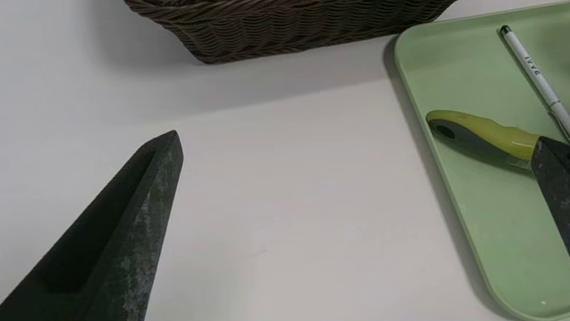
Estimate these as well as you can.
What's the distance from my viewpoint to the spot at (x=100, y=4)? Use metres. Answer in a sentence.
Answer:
The spot at (x=100, y=4) lies at roughly 0.466m from the camera.
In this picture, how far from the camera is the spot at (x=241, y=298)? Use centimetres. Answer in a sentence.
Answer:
Measured from the camera, the spot at (x=241, y=298) is 32.3cm away.
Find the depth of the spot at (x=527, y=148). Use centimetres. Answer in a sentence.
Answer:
The distance from the camera to the spot at (x=527, y=148) is 33.7cm.
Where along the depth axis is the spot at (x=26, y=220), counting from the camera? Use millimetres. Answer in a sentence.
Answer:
Along the camera's viewing axis, the spot at (x=26, y=220) is 359mm out.
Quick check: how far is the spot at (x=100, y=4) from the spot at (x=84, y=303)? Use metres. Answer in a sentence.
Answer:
The spot at (x=100, y=4) and the spot at (x=84, y=303) sit about 0.454m from each other.
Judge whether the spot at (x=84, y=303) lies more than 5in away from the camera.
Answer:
No
